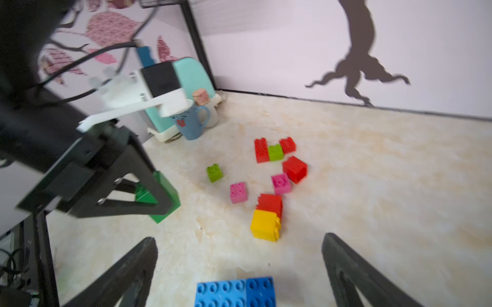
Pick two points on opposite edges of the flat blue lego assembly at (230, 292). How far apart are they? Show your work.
Real size ~ 9.4 cm
Edge pixels: (196, 292), (274, 292)
Size in pixels = 274 - 196 = 78 px
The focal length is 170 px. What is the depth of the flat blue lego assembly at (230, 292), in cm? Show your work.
Distance from the camera = focal length * real size / size in pixels = 170 * 9.4 / 78 = 20.5 cm
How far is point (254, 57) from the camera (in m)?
0.64
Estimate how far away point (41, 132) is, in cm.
13.1
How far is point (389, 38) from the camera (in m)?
0.41
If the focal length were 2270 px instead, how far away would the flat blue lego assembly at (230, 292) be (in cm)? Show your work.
Distance from the camera = focal length * real size / size in pixels = 2270 * 9.4 / 78 = 273.6 cm
